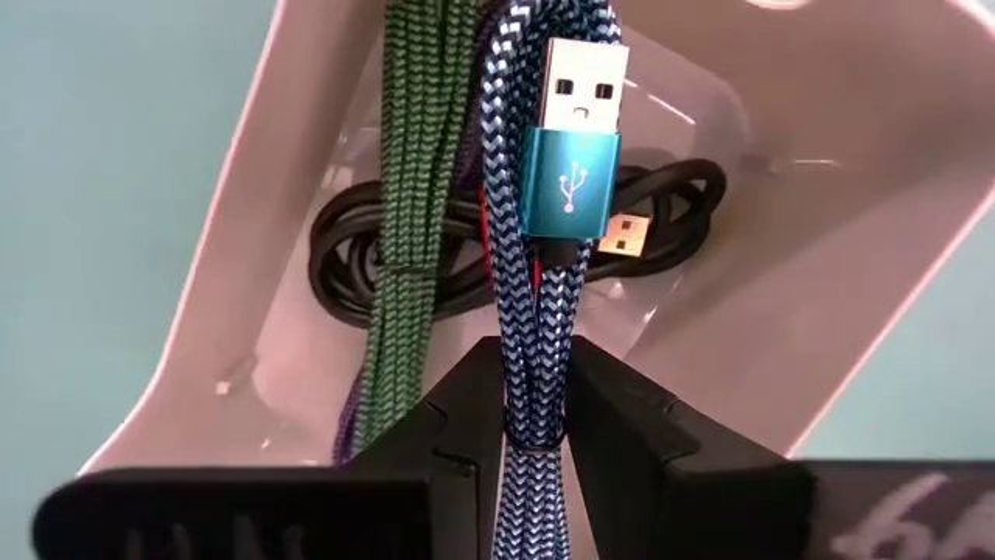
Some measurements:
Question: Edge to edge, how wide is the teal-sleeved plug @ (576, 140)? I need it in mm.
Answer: 15 mm.

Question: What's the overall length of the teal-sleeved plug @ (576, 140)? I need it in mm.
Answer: 32 mm.

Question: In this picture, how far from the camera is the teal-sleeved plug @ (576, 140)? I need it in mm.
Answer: 84 mm.

